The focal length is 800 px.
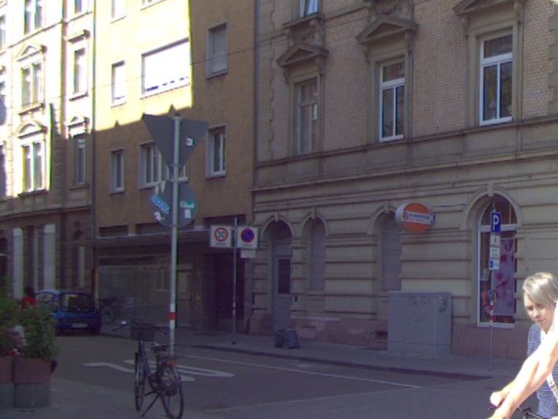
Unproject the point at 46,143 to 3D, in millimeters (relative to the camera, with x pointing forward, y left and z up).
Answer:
(37893, 9644, 2569)

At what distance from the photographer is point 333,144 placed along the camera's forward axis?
23.2 metres

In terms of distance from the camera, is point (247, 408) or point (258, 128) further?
point (258, 128)

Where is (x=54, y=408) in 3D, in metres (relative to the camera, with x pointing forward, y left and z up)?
(10.57, 2.73, -2.40)

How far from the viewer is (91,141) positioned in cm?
3496

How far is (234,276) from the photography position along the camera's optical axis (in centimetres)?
2755

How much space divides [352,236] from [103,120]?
1541 cm

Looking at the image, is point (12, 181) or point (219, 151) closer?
point (219, 151)

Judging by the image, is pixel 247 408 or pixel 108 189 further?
pixel 108 189

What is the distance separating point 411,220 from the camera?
19155mm

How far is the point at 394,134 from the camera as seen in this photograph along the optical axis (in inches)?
846

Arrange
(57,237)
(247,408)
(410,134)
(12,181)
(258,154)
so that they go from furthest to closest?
(12,181) → (57,237) → (258,154) → (410,134) → (247,408)

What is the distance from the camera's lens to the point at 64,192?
36.7 metres

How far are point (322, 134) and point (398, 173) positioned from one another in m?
3.39

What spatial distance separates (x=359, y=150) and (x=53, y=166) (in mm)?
18915

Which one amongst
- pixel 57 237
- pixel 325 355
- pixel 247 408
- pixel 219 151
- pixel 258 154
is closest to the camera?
pixel 247 408

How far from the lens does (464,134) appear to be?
1923 centimetres

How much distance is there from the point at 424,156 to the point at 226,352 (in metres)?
6.94

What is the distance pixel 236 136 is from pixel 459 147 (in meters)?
9.40

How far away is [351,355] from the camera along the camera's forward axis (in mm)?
19076

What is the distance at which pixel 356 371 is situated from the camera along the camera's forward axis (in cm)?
1620

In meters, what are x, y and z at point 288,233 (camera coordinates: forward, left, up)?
(25.12, -0.35, -0.69)

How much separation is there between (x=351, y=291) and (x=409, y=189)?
3.33 meters
